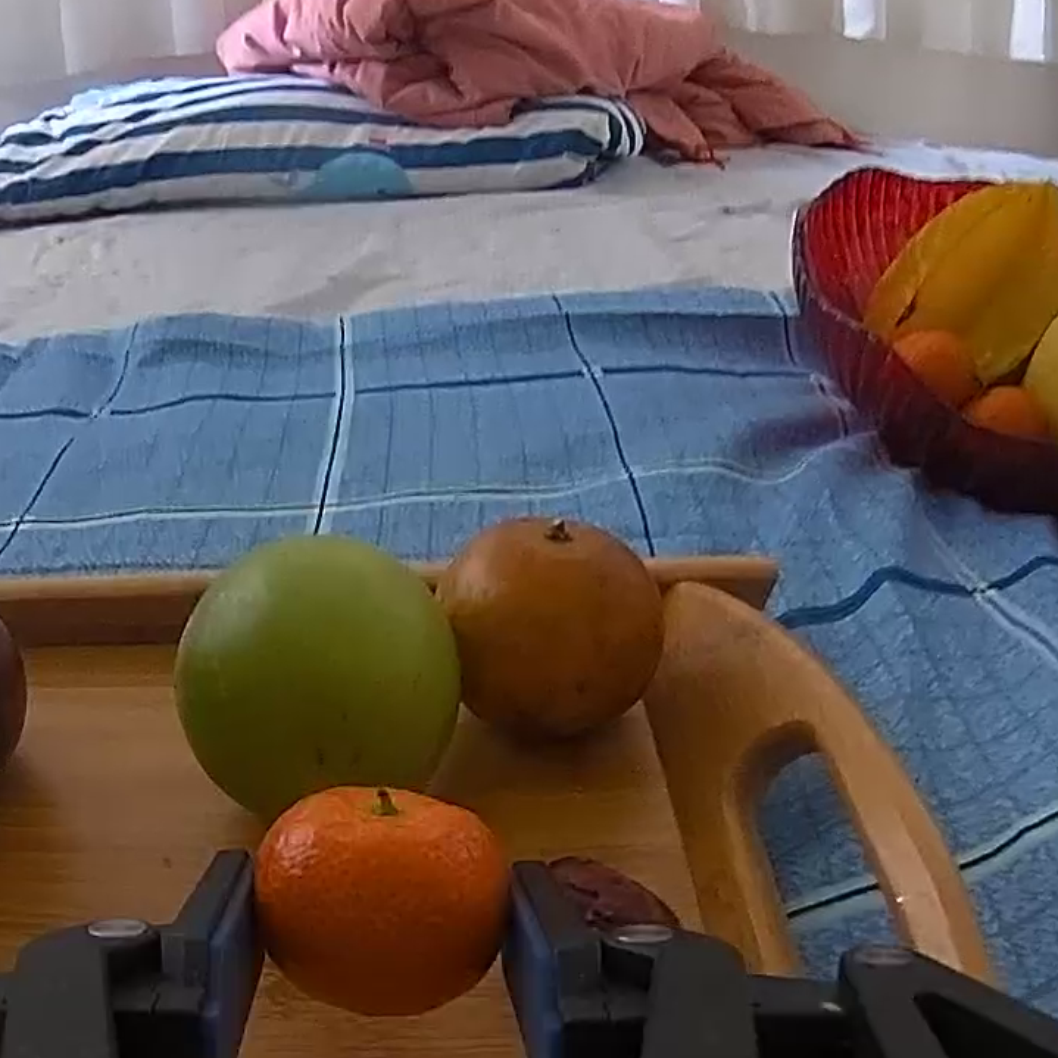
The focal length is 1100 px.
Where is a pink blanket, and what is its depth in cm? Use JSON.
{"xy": [424, 40], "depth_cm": 95.5}
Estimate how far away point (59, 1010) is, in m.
0.081
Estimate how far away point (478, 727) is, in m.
0.257
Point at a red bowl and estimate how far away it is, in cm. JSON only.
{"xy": [857, 225], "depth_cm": 44.0}
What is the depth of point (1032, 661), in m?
0.256
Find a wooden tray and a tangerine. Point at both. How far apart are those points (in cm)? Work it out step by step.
Wooden tray: pixel (105, 817), depth ≈ 23.7 cm
Tangerine: pixel (383, 896), depth ≈ 12.7 cm
Difference across the image ≈ 6.3 cm
Depth difference = 23.7 − 12.7 = 11.0 cm
Distance = √(difference across the image² + depth difference²) = √(6.3² + 11.0²) = 12.7 cm
